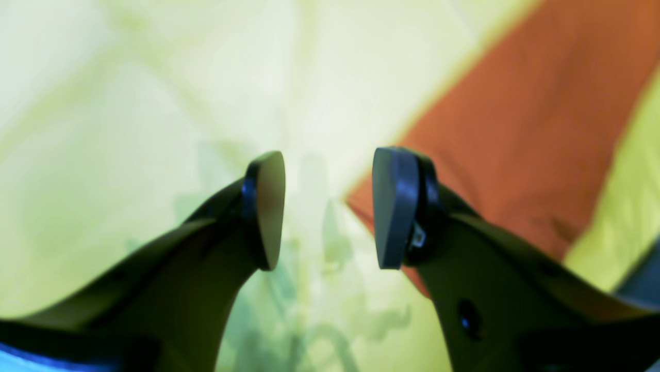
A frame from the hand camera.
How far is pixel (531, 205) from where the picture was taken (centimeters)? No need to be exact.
23 centimeters
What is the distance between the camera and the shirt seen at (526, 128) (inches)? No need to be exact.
9 inches
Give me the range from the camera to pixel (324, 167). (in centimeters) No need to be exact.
23 centimeters
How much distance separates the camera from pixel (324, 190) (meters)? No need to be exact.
0.23 meters
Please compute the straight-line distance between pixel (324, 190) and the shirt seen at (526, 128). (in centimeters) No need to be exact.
18 centimeters
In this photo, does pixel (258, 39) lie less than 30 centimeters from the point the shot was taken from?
yes
